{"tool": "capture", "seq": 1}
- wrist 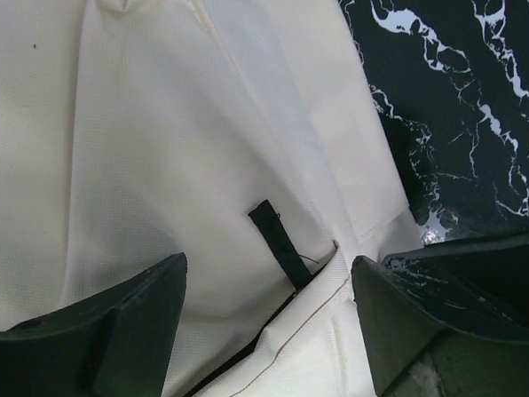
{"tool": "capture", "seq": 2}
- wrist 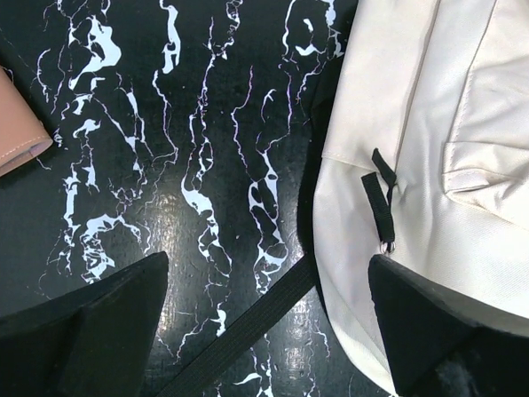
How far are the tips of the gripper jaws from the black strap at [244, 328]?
164 mm
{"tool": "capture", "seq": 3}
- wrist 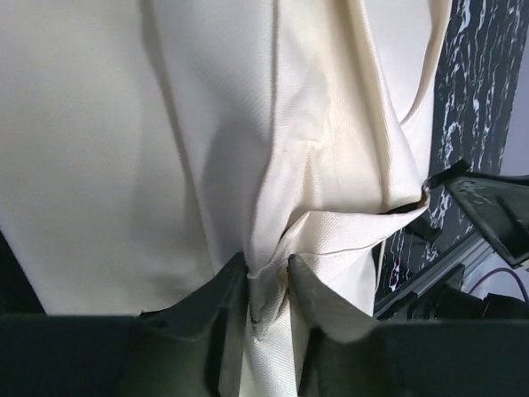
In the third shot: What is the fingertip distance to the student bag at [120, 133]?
89 mm
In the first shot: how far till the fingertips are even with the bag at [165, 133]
31 mm
